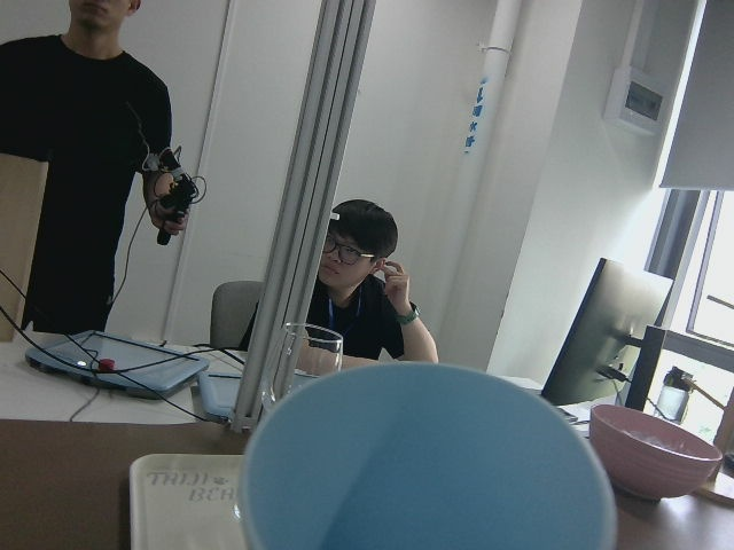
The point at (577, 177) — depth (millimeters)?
2259 millimeters.
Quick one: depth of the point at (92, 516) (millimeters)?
434 millimeters.
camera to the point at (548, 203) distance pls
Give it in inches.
88 inches.
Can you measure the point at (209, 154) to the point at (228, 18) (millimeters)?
597 millimeters.
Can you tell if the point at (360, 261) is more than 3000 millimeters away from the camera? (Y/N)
N.
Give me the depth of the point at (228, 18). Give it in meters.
2.36 meters.
